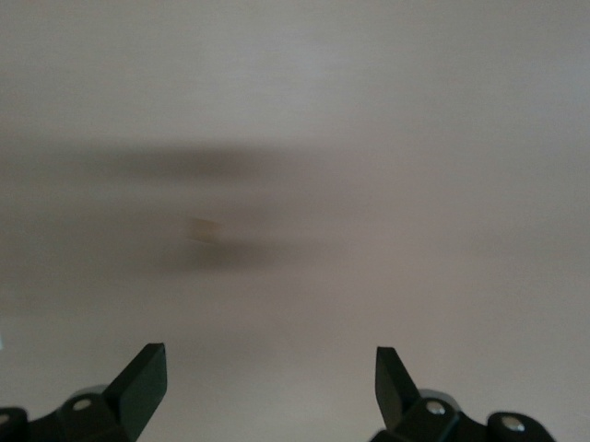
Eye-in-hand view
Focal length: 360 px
Camera-wise, the surface at column 36, row 29 or the surface at column 401, row 386, which is closer? Answer: the surface at column 401, row 386
Camera-wise, the surface at column 500, row 309 or the surface at column 69, row 224, which is closer? Answer: the surface at column 69, row 224
Camera-wise, the surface at column 348, row 416 or the surface at column 17, row 74, which is closer? Answer: the surface at column 17, row 74
What is the depth value of the surface at column 100, row 63 in centimetres? Answer: 30.1 cm
Roughly how far is the surface at column 17, row 74 from the surface at column 348, row 416 in the actual scene in centimetres? Answer: 50.5 cm
Estimate the real-world distance between the surface at column 69, row 224 and the surface at column 36, row 29. Use centimetres. Answer: 16.7 cm
what's the real distance the surface at column 401, row 386 to the surface at column 500, row 309
Use centimetres. Answer: 39.1 cm
